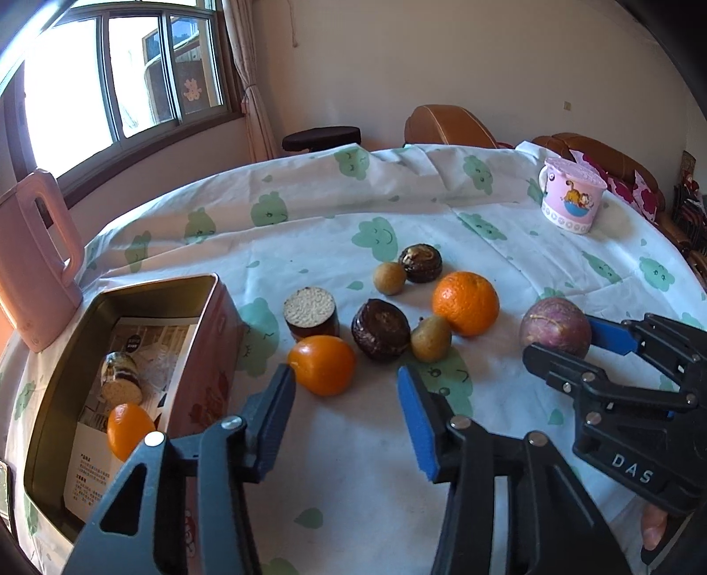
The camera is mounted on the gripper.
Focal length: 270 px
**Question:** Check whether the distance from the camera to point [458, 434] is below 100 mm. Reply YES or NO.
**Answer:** YES

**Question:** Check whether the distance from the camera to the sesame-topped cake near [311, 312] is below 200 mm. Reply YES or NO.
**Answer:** YES

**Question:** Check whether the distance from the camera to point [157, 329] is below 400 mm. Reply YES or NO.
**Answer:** YES

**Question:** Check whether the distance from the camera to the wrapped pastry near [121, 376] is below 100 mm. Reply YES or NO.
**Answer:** NO

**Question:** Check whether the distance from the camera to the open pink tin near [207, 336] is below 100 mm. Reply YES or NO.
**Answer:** NO

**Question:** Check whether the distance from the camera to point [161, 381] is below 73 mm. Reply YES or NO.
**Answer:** NO

